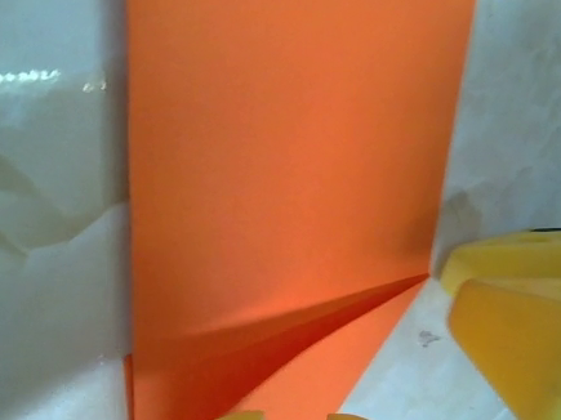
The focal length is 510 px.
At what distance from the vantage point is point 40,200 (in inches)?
3.49

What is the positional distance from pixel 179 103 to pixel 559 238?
0.117 meters

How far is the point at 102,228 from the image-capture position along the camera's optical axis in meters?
0.096

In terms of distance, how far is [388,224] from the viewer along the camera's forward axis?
0.474 ft

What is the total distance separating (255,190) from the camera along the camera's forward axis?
115mm

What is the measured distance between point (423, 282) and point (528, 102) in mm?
73

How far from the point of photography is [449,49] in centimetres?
14.3

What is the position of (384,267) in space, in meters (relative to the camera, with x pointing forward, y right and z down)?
(0.148, 0.031, 0.017)

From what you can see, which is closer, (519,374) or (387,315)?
(519,374)

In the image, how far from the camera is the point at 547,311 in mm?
96

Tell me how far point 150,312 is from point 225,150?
37 millimetres

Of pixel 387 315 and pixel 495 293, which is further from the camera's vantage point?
pixel 387 315

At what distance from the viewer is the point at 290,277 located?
0.416ft

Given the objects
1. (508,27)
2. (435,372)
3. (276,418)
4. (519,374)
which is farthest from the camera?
(435,372)

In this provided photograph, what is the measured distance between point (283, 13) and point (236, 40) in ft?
0.042

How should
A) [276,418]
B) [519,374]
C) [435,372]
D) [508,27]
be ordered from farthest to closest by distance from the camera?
[435,372], [508,27], [276,418], [519,374]

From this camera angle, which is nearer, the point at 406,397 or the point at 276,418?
the point at 276,418

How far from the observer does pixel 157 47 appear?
0.095 meters

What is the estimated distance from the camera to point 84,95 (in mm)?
89

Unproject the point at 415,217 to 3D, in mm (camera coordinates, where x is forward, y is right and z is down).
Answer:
(151, 41, 2)

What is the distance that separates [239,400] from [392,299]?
5.7 cm

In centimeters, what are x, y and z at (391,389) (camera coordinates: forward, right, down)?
(16.6, 3.8, 6.1)

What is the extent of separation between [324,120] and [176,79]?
38mm
